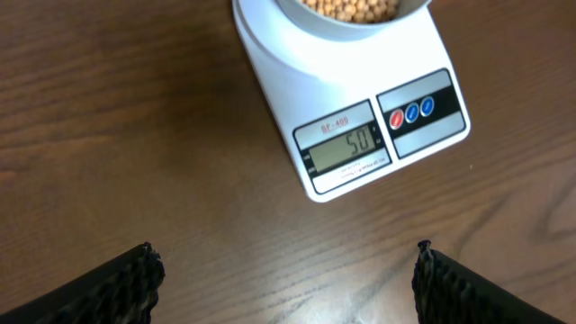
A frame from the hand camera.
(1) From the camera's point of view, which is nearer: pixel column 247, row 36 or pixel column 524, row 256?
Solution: pixel column 247, row 36
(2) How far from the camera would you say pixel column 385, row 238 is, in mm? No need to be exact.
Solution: 246
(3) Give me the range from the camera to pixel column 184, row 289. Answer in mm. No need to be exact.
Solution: 225
